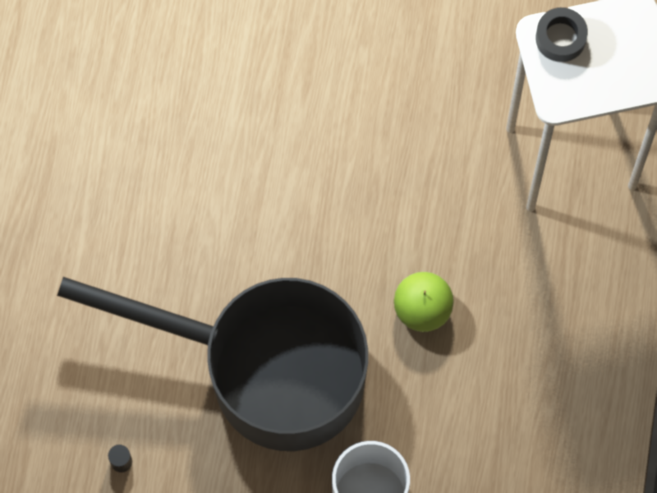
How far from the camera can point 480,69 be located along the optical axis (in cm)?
284.0

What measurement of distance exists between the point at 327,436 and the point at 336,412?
40mm

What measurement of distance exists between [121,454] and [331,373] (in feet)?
0.805

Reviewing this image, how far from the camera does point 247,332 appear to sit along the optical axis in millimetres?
2745

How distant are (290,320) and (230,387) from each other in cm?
9.9

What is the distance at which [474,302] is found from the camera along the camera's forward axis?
108.57 inches

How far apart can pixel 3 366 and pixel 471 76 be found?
616mm

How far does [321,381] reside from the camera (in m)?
2.728

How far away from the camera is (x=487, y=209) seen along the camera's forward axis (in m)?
2.790

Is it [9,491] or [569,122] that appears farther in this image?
[9,491]

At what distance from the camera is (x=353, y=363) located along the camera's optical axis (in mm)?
2733

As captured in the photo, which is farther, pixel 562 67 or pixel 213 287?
pixel 213 287

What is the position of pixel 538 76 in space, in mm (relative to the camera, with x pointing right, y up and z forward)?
(210, 170, 2517)

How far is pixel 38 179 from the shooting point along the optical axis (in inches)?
110.35

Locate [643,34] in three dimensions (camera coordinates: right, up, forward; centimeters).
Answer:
(31.7, 21.4, 253.0)

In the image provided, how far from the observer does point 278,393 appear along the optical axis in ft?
8.937

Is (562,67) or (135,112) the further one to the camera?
(135,112)
